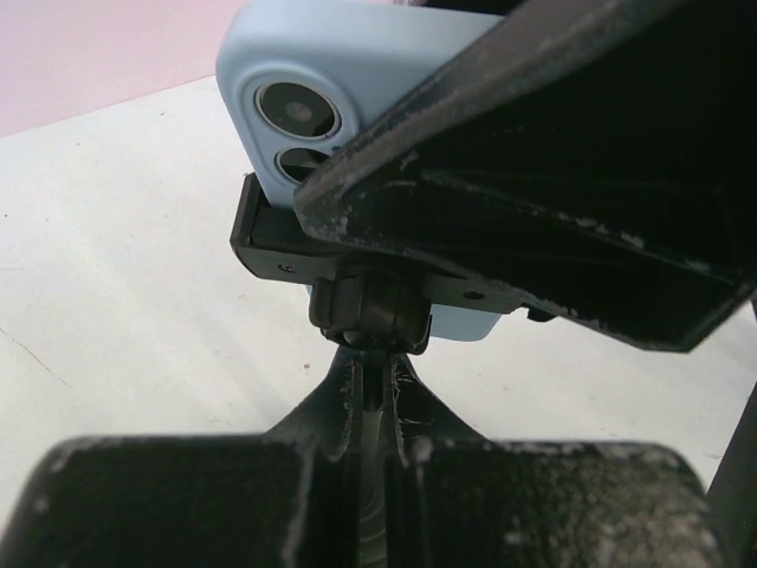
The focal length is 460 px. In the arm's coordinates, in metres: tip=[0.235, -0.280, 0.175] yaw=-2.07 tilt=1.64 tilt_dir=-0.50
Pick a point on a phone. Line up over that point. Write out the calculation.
Phone: pixel (309, 70)
Spot straight below the gripper: (359, 514)
Error right in the picture: about -0.016 m
Error up in the picture: about -0.012 m, ignoring height (the point only appears above the landing spot because of the viewpoint)
Picture right, in the arm's axes = (cos(yaw), sin(yaw)) = (cos(-2.07), sin(-2.07)) = (-0.479, -0.878)
Picture up, in the arm's axes = (-sin(yaw), cos(yaw)) = (0.878, -0.479)
Move = error right * picture right + error up * picture up = -0.016 * (-0.479, -0.878) + (-0.012) * (0.878, -0.479) = (-0.003, 0.020) m
Target = tip + move = (0.235, -0.280) + (-0.003, 0.020) = (0.232, -0.260) m
Length of the move = sqrt((-0.003)^2 + 0.020^2) = 0.02022 m
Lined up already (within 0.02 m)? 0.02022 >= 0.02, so no
